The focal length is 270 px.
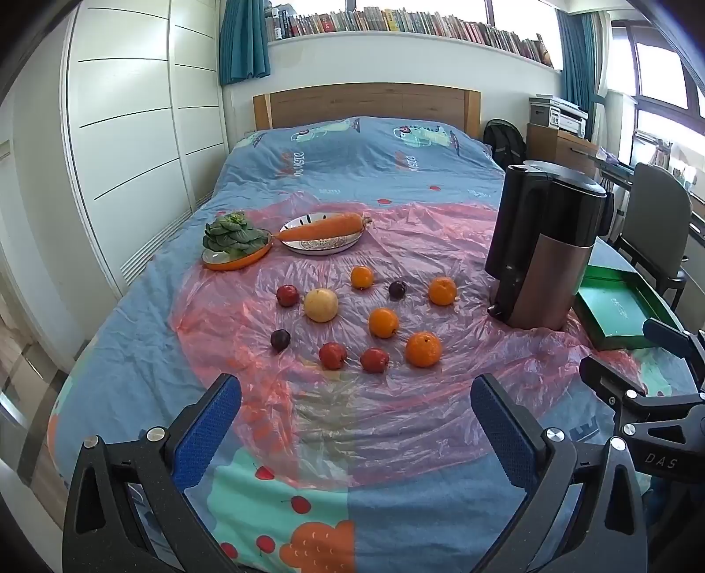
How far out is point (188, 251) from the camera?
0.592 metres

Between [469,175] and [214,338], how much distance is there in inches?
47.70

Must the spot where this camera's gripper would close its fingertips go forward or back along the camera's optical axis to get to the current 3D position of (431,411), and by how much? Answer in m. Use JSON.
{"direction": "forward", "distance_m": 0.135}

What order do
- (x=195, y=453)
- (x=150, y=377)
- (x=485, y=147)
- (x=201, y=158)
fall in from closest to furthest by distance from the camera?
(x=195, y=453), (x=150, y=377), (x=201, y=158), (x=485, y=147)

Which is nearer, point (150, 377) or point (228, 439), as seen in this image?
point (228, 439)

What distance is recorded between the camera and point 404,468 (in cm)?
22.0

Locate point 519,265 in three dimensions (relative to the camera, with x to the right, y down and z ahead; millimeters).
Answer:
(227, -44, 318)

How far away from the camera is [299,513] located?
0.190 metres

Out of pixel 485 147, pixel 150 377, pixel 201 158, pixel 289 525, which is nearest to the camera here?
pixel 289 525

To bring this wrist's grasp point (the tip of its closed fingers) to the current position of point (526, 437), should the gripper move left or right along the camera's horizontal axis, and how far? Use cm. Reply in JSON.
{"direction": "right", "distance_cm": 5.2}

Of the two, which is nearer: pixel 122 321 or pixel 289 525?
pixel 289 525

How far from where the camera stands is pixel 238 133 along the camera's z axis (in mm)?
1586

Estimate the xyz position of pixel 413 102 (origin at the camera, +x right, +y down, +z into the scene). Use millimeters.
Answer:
(399, -1290, 1422)

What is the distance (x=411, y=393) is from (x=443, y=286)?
0.181 m

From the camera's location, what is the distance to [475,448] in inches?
8.97

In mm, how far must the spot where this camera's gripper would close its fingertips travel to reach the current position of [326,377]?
196

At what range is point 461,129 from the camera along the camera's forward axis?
1.504 m

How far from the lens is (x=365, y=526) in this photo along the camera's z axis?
179mm

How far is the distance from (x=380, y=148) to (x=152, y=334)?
1.162 meters

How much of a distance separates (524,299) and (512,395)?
0.143m

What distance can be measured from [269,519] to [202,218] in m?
0.884

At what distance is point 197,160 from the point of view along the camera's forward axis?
4.099 ft

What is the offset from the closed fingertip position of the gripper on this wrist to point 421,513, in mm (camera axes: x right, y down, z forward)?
(61, 161, 51)

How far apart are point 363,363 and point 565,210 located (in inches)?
12.34

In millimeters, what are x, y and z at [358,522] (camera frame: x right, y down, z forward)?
(5, 203, 182)

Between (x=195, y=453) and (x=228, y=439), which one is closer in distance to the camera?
(x=195, y=453)

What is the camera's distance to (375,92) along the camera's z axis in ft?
4.584
